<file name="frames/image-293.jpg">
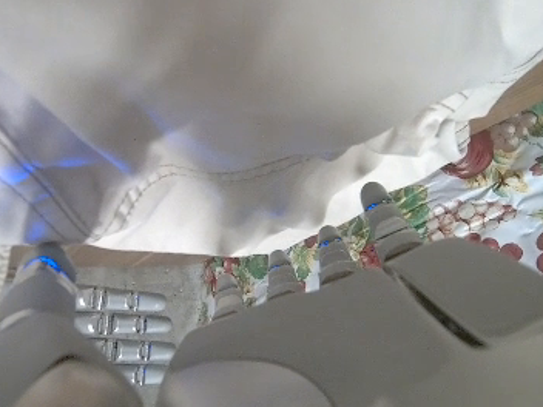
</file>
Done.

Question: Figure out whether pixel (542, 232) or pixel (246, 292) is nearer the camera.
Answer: pixel (542, 232)

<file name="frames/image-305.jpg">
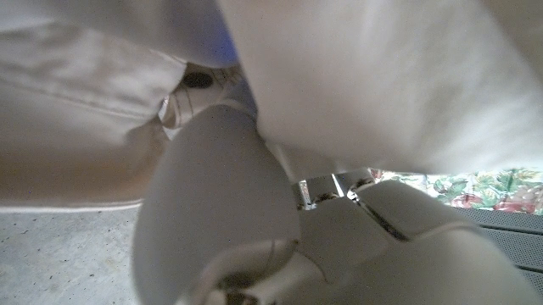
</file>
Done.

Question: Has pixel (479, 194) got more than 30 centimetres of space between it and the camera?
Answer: yes

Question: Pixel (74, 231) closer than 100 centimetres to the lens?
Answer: yes

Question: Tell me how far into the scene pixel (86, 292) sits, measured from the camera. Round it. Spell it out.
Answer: sixty centimetres

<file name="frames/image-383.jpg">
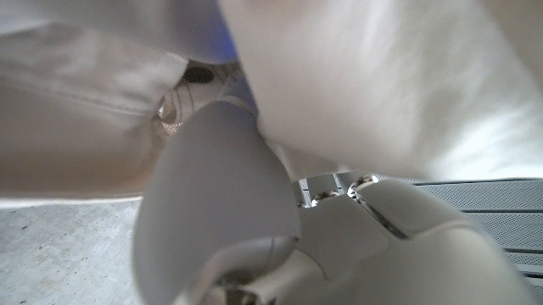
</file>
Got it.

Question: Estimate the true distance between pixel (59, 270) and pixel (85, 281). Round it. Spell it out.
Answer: nine centimetres

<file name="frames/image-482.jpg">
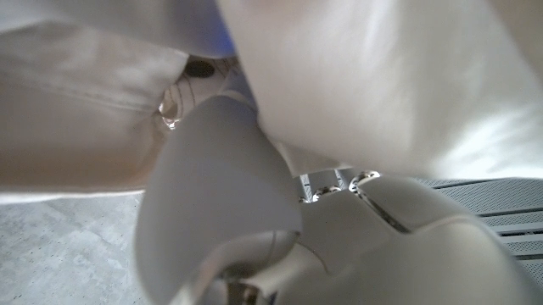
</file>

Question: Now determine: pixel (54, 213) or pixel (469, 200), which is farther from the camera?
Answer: pixel (469, 200)

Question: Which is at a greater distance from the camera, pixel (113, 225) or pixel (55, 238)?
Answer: pixel (113, 225)

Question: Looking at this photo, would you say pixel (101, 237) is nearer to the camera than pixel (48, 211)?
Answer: no

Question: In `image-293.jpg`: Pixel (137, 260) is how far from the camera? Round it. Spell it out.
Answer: sixty-nine centimetres

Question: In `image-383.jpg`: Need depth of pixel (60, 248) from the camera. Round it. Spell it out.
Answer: fifty-eight centimetres

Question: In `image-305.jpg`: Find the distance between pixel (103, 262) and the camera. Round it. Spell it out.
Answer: sixty-three centimetres

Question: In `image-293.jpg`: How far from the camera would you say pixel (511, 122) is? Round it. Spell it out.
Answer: forty-two centimetres

